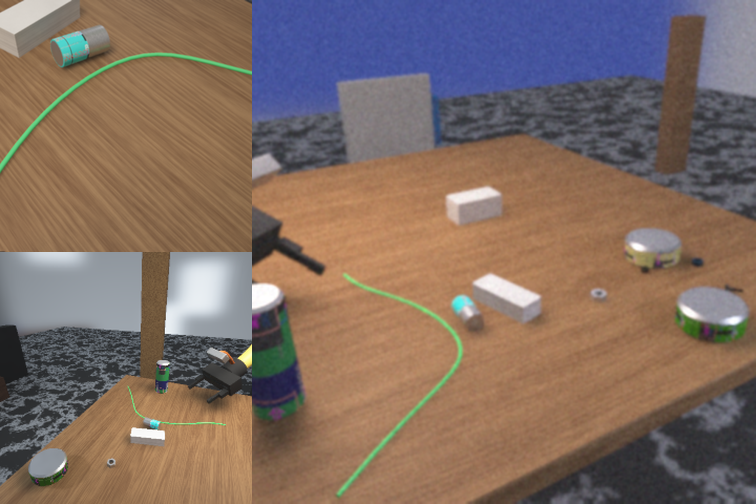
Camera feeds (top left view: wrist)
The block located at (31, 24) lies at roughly 27.9 cm from the camera.
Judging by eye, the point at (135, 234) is 18.8 cm from the camera.
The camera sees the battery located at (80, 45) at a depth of 27.1 cm.
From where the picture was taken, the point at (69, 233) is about 18.4 cm away.
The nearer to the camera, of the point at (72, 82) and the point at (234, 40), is the point at (72, 82).
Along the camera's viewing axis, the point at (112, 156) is 22.4 cm out.
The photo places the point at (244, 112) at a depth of 26.8 cm.
